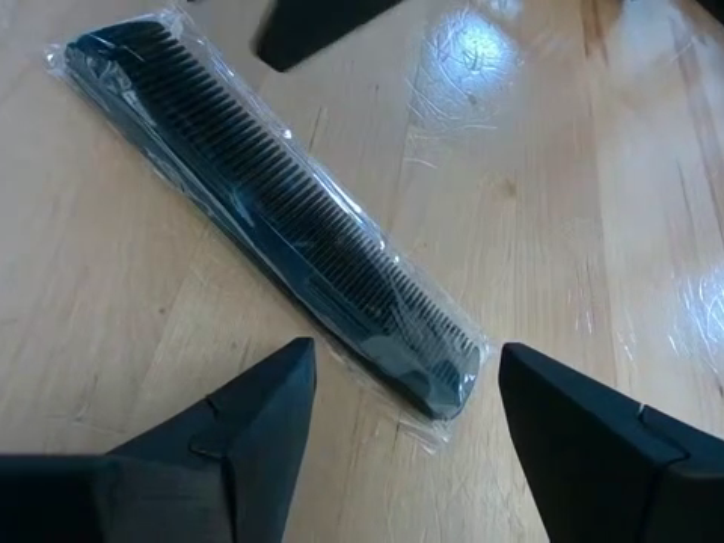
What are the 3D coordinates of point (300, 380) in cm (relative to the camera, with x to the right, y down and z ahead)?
(-1.2, 2.1, 9.2)

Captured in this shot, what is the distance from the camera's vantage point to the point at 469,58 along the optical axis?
0.210 m

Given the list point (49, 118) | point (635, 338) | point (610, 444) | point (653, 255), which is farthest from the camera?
point (653, 255)

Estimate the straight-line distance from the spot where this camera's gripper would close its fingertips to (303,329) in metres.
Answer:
0.029

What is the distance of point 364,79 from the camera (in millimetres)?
171

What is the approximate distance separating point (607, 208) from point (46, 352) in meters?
0.218

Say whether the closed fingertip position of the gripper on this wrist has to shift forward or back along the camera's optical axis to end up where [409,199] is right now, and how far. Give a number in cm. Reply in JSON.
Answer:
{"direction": "forward", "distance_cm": 4.9}

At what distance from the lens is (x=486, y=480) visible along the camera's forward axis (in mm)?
135

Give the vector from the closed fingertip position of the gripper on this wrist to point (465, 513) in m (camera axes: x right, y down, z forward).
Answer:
(0.017, 0.044, 0.018)

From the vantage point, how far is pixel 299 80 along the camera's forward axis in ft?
0.508

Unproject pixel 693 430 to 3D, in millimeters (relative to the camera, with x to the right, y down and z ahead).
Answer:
(46, 22, 67)

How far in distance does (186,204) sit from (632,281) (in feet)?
0.601

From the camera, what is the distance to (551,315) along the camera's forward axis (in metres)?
0.173

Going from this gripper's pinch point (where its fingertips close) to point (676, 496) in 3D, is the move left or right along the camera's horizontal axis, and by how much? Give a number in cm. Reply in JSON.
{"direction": "right", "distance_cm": 2.6}

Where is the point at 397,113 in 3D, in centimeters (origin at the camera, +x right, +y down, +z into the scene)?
(1.2, -5.5, 17.2)

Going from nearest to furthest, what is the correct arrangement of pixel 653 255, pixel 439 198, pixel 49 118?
pixel 49 118 → pixel 439 198 → pixel 653 255

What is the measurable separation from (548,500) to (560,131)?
0.184 meters

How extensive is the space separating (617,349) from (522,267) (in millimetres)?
52

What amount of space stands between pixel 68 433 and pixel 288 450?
0.043 m

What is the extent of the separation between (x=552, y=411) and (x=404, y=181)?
9.7 centimetres

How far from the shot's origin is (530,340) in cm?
16.2

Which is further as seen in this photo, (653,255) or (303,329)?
(653,255)

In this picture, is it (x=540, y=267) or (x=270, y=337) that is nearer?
(x=270, y=337)

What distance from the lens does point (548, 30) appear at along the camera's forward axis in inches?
10.31

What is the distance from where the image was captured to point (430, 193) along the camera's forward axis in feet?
0.540

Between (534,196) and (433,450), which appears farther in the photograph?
(534,196)

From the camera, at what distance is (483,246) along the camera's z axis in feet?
0.552
